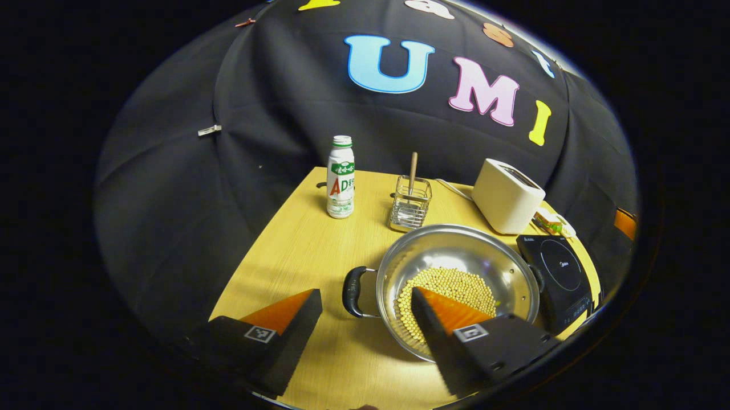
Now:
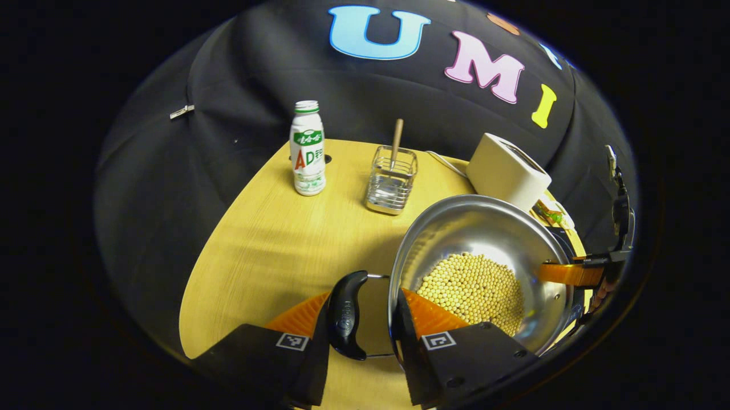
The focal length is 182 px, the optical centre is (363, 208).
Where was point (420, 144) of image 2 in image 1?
[431, 173]
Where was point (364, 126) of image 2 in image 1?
[380, 157]
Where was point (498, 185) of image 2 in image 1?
[499, 204]
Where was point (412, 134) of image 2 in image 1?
[424, 163]
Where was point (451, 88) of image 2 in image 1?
[455, 118]
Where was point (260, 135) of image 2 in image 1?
[285, 162]
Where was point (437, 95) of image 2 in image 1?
[444, 127]
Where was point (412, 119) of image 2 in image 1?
[423, 150]
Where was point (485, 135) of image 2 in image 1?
[486, 161]
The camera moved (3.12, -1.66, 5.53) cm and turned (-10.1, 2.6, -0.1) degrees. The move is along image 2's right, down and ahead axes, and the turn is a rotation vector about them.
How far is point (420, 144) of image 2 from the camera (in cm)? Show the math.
Match in image 1: (431, 173)
Lens distortion: too large to triangulate
Depth by eye ≈ 61.7 cm
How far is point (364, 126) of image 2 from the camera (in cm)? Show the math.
Match in image 1: (380, 157)
Lens distortion: too large to triangulate
Depth by eye ≈ 56.4 cm
